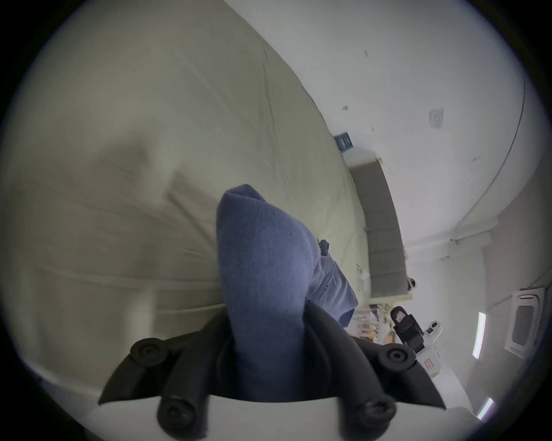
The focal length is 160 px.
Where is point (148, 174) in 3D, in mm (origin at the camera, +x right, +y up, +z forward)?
(-94, 35, 93)

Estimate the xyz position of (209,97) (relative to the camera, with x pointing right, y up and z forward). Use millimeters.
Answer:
(-81, 150, 149)

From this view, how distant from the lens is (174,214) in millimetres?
109

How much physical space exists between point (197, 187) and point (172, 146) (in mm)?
43

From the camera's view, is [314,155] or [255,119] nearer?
[255,119]

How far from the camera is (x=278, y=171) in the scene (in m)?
0.253

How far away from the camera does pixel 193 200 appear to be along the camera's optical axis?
12.5 cm

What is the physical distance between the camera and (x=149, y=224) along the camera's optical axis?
91mm

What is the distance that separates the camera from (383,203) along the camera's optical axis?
108.9cm

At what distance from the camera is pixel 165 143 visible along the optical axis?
4.14 inches

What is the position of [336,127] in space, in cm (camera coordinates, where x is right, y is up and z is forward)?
(45.9, 71.6, 105.6)

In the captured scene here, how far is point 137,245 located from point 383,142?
1600 mm

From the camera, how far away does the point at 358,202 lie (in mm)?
1143

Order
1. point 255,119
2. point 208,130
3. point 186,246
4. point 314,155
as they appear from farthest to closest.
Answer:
point 314,155 > point 255,119 > point 208,130 > point 186,246

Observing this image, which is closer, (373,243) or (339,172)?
(339,172)

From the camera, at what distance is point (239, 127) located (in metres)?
0.190

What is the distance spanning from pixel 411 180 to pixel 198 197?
221.2cm

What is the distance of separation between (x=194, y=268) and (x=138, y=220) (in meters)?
0.057

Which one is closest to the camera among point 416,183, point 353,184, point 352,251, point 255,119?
point 255,119

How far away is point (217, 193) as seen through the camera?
14.7 cm

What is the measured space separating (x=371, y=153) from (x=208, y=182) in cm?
156.5

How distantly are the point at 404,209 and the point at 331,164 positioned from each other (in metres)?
2.379

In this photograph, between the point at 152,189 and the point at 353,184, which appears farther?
the point at 353,184
